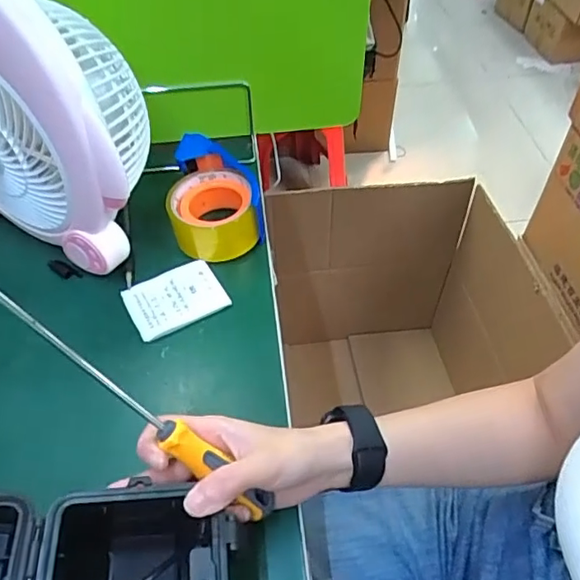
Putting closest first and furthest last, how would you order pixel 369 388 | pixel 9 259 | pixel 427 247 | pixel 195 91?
pixel 9 259
pixel 195 91
pixel 427 247
pixel 369 388

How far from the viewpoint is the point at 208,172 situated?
560mm

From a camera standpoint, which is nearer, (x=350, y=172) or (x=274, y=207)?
(x=274, y=207)

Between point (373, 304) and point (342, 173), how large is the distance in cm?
53.4

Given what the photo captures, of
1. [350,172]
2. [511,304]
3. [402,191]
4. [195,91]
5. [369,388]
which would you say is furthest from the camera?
[350,172]

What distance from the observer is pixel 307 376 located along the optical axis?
1.328 meters

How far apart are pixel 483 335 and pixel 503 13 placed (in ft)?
4.310

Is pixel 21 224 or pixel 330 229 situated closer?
pixel 21 224

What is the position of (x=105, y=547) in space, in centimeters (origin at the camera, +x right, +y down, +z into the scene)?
(-12.3, 17.2, 36.1)

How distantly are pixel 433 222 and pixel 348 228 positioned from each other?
0.165m

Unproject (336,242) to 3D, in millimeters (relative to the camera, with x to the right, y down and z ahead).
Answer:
(90, -92, 1047)

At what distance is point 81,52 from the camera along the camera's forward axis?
452 millimetres

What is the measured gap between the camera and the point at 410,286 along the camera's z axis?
3.862ft

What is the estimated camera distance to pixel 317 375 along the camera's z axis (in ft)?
4.368

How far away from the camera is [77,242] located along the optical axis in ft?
1.655

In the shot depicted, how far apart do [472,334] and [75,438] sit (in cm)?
97.7

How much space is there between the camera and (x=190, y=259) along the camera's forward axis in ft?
1.800

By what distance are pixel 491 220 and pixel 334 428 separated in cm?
77.1

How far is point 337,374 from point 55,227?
924 millimetres

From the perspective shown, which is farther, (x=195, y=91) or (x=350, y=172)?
(x=350, y=172)

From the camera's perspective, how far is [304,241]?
1.049m

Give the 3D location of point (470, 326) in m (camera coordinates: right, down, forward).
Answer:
(0.409, 0.083, 1.224)

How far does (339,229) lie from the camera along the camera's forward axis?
1.015m
